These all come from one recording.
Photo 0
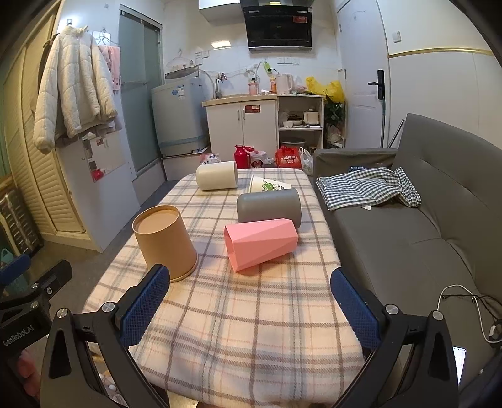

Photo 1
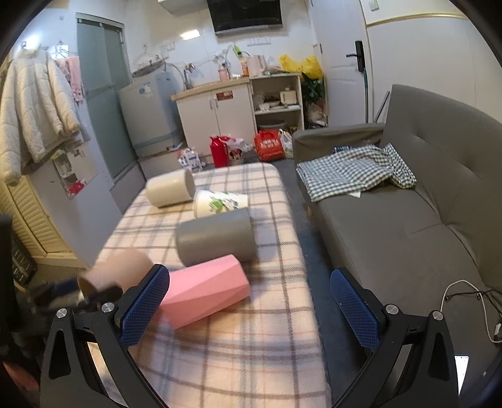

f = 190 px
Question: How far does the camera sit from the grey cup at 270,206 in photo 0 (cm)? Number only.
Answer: 30.4

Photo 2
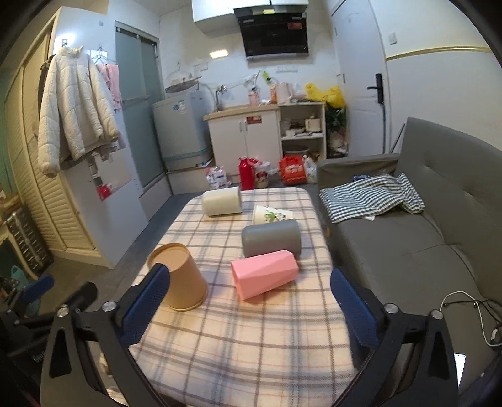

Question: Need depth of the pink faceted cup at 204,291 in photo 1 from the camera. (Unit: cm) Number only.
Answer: 17.7

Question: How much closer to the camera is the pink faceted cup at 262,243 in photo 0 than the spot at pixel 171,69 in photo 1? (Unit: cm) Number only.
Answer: 135.1

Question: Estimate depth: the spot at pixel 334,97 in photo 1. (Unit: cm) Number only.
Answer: 151.9

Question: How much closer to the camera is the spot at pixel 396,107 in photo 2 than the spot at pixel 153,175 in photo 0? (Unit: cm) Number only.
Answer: 89.7

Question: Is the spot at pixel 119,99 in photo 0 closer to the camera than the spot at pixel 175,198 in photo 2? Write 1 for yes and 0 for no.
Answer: 1

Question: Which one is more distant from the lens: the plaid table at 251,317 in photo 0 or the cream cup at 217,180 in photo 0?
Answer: cream cup

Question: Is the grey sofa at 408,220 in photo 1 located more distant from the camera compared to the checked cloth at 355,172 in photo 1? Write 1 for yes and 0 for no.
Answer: 0

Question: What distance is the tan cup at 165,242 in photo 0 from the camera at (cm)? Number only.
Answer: 22.7

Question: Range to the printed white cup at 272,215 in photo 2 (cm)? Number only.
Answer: 39.0

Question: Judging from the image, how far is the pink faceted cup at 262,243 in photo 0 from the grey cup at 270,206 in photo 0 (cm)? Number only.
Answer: 7.8

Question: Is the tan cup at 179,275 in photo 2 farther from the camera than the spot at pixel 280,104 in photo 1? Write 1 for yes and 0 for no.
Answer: 0

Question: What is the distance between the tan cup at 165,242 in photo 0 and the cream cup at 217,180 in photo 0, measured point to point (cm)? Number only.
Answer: 27.3

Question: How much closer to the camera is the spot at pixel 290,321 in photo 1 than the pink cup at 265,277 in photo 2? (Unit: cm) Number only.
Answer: 8.2

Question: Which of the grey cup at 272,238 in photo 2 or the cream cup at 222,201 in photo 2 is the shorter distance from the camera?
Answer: grey cup

